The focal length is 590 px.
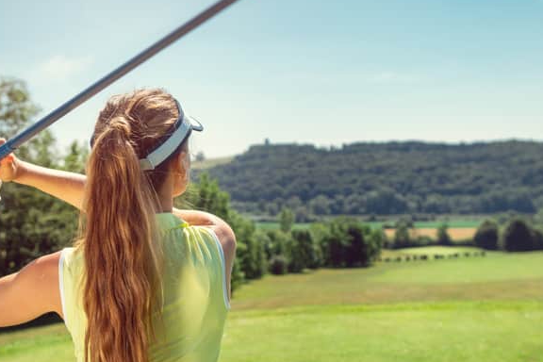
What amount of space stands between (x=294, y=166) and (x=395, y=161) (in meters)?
11.1

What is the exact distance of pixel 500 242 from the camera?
39.7m

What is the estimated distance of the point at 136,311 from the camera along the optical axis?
124 cm

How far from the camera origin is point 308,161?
217ft

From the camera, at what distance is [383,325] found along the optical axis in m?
7.60

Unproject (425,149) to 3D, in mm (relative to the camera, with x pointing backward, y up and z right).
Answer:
(-69515, 3536, 17576)

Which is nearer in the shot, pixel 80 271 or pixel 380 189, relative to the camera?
pixel 80 271

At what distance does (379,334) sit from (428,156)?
209 ft

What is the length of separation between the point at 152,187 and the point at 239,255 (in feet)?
82.0

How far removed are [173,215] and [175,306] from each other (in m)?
0.22

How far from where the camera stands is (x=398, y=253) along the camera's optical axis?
130ft

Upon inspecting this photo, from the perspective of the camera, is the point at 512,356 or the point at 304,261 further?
the point at 304,261

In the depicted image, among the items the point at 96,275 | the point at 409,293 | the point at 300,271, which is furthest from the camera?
the point at 300,271

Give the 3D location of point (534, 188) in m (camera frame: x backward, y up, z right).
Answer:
(-63.20, -0.82, 27.05)

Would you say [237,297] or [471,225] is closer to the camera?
[237,297]

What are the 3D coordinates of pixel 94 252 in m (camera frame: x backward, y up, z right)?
(-1.27, -0.16, -0.39)

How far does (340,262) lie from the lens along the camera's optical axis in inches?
1426

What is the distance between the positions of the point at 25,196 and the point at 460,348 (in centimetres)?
1487

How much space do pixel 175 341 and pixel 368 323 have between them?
6.77 metres

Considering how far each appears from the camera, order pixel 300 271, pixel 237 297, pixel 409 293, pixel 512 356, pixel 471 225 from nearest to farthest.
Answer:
pixel 512 356 → pixel 409 293 → pixel 237 297 → pixel 300 271 → pixel 471 225

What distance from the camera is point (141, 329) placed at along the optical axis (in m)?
1.25

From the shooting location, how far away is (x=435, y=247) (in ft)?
138

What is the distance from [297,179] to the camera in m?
63.7
